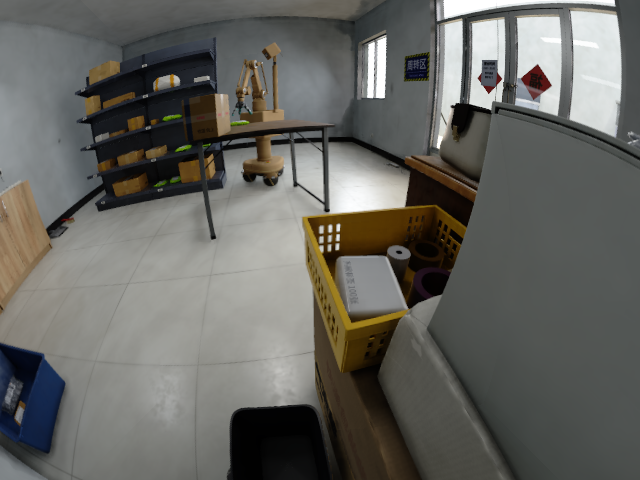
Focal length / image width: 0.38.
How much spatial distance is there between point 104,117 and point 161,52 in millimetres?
1083

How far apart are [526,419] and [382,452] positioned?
0.185 m

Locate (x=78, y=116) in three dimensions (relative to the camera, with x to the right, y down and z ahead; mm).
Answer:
(-3783, -1934, 2061)

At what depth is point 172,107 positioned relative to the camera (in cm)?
216.1

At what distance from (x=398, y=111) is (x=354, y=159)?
105.0 cm

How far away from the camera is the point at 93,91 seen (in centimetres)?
164.9

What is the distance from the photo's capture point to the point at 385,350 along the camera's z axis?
27.8 centimetres

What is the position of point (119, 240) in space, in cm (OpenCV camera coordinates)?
(-176.9, 0.4, 162.7)

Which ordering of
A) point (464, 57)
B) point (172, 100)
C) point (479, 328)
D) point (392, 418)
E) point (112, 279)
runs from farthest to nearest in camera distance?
1. point (172, 100)
2. point (464, 57)
3. point (112, 279)
4. point (392, 418)
5. point (479, 328)

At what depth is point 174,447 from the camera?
0.507 metres

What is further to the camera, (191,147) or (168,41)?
(168,41)

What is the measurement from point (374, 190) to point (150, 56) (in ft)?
10.124

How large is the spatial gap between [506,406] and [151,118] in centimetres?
332.6

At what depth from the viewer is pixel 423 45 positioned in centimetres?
220.0

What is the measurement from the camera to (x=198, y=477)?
0.435 m

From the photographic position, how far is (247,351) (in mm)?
907

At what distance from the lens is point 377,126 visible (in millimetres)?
3936

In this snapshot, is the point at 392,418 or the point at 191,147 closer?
the point at 392,418

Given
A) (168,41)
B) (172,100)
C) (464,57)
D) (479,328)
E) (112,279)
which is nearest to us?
(479,328)

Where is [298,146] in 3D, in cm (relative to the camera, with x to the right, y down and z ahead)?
(-43.5, -189.3, 464.8)

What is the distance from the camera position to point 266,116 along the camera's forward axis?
7.071ft

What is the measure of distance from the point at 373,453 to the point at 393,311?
187 millimetres

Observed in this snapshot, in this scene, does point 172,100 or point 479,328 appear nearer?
point 479,328
